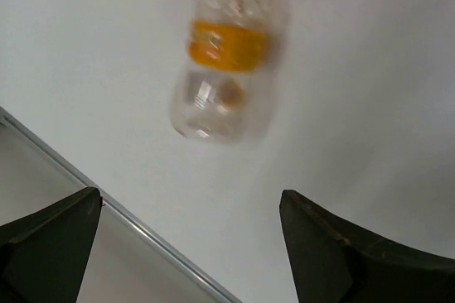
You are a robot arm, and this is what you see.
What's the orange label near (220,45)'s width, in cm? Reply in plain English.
For the orange label near (220,45), the width is 3.0 centimetres.
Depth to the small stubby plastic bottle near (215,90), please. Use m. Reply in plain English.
Measured from the camera, the small stubby plastic bottle near (215,90) is 0.291 metres away.
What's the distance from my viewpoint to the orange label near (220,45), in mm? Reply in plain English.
From the viewpoint of this photo, the orange label near (220,45) is 216 millimetres away.
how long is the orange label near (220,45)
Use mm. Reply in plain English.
Taking its longest dimension, the orange label near (220,45) measures about 53 millimetres.
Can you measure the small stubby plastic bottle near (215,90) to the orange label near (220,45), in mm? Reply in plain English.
The orange label near (220,45) lies at a distance from the small stubby plastic bottle near (215,90) of about 76 millimetres.
